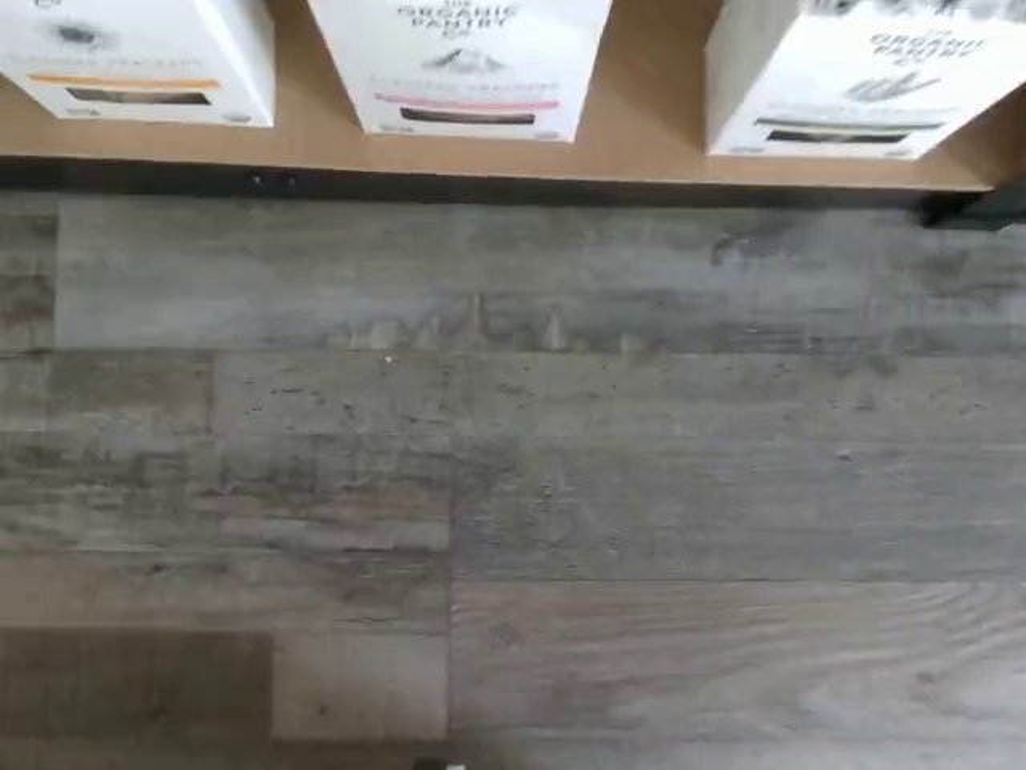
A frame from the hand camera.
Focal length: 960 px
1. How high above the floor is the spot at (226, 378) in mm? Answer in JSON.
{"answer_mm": 0}
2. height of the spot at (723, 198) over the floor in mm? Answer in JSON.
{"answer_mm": 20}
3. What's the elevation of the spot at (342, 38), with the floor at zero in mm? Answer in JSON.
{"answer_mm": 201}
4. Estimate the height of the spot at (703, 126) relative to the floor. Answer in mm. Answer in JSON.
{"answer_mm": 69}
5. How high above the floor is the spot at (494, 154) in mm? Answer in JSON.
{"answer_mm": 69}
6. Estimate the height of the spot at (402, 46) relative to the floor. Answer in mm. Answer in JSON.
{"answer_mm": 198}
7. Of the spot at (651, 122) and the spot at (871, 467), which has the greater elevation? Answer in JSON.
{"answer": "spot at (651, 122)"}
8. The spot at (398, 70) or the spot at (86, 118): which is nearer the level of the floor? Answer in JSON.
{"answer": "spot at (86, 118)"}
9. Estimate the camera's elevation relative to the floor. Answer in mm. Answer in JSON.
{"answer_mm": 608}
